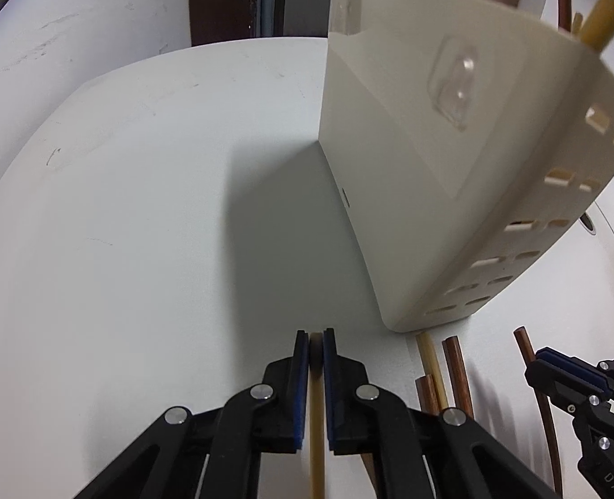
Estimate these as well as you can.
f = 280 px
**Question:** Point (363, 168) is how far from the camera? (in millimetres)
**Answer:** Close to 157 mm.

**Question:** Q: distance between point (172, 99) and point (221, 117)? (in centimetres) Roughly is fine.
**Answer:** About 13 cm, straight-line.

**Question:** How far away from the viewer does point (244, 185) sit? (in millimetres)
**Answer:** Roughly 222 mm from the viewpoint.

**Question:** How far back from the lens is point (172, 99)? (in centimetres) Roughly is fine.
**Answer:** 33 cm.

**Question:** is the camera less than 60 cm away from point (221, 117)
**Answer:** Yes.

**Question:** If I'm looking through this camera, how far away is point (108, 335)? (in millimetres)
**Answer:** Point (108, 335) sits about 141 mm away.

